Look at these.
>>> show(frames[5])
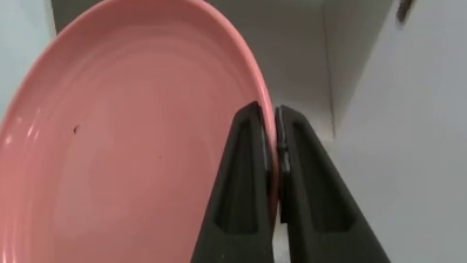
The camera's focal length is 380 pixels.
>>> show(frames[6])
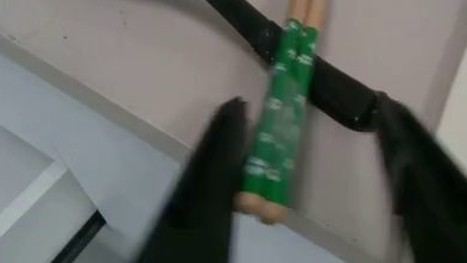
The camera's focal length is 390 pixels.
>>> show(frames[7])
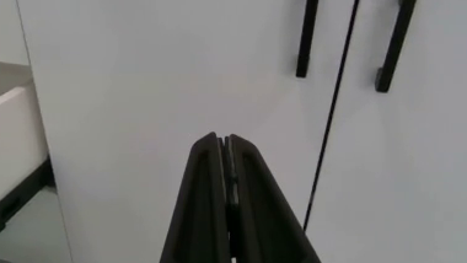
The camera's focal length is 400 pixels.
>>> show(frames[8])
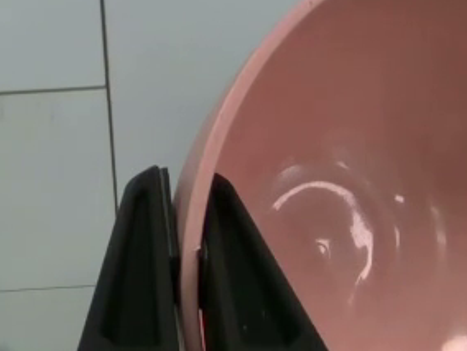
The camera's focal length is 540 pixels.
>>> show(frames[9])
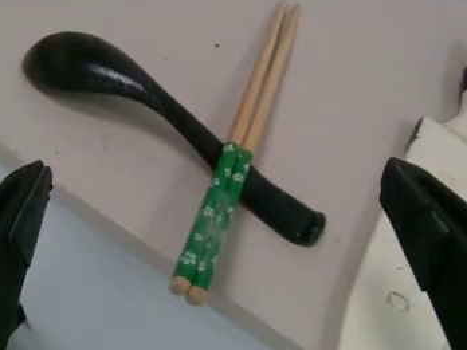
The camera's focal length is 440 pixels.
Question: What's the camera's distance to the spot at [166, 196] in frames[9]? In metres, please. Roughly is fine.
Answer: 0.19 m.

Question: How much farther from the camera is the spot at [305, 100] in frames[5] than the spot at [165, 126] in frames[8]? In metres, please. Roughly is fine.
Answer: 0.14 m.

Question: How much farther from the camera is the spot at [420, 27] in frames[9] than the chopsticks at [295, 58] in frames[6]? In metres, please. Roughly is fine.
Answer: 0.20 m.

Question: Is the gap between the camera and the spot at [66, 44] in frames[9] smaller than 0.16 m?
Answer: No.

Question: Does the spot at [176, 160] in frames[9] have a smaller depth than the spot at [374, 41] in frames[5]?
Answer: Yes.

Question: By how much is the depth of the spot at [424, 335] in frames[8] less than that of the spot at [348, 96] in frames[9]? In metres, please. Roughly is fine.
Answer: 0.08 m.

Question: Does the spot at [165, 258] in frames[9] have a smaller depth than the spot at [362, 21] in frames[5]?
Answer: Yes.

